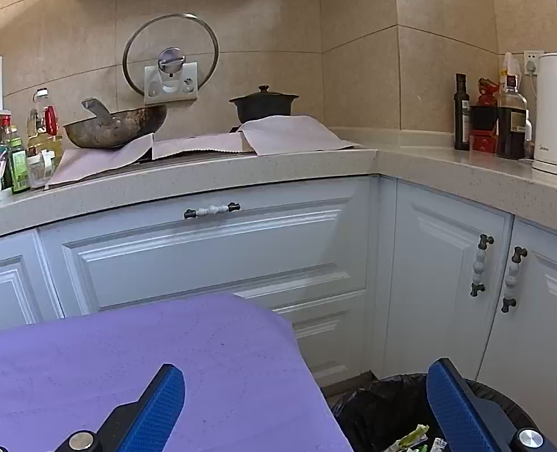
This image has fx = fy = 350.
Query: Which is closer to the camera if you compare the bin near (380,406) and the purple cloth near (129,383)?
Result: purple cloth
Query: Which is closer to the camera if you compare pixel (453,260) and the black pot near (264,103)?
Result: pixel (453,260)
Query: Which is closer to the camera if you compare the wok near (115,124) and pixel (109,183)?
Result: pixel (109,183)
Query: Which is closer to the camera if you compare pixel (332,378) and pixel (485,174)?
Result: pixel (485,174)
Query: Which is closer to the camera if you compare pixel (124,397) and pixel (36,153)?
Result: pixel (124,397)
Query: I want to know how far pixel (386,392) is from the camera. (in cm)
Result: 39.5
